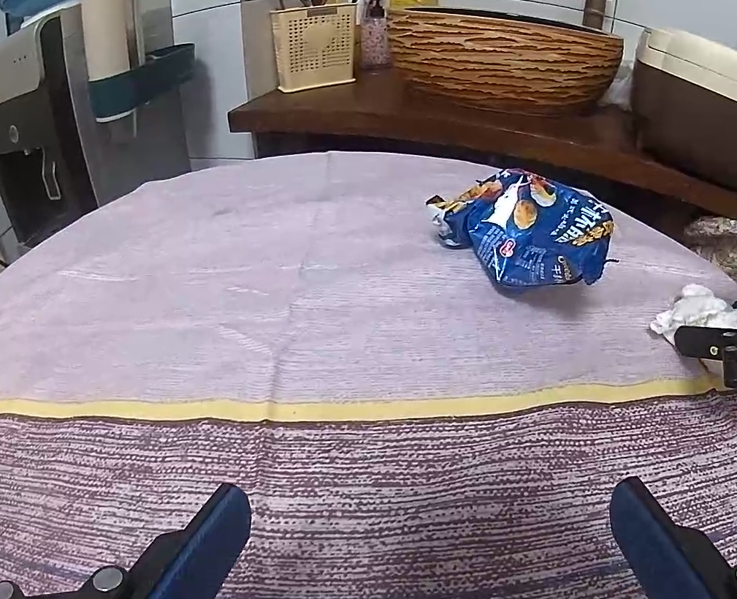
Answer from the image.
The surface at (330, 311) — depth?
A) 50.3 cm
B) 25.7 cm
B
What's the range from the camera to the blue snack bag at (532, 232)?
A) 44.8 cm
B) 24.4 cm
B
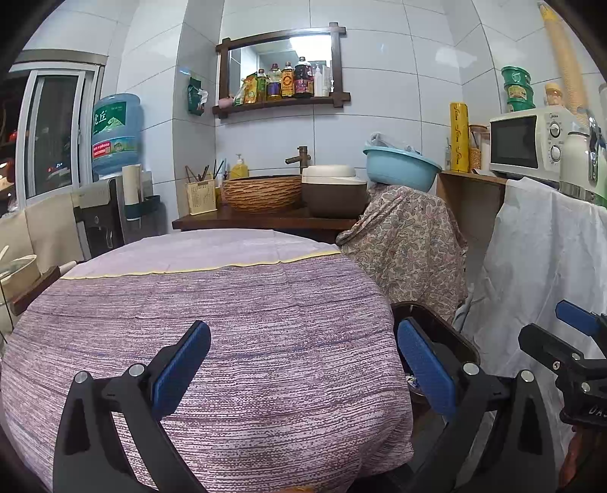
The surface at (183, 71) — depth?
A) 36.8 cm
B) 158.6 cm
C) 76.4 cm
C
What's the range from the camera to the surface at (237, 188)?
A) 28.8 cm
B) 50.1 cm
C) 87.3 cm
C
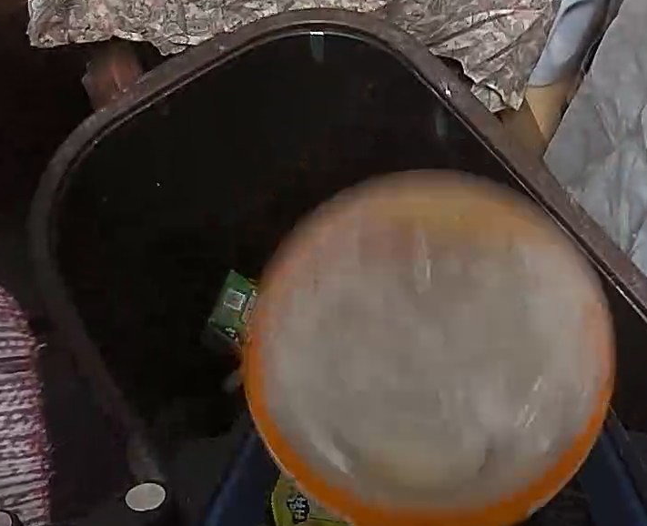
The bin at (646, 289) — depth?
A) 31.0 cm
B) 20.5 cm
B
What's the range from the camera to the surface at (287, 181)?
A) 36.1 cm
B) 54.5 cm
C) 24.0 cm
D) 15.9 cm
A
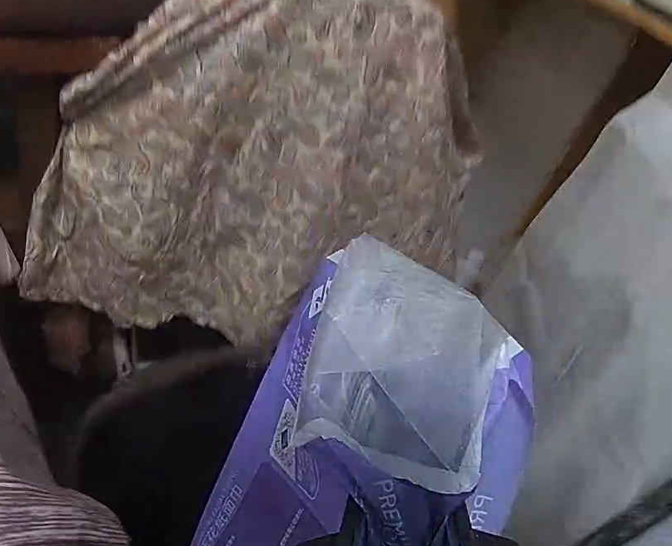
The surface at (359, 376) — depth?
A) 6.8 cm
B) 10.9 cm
B
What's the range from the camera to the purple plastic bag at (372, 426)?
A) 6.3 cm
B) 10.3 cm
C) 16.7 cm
B
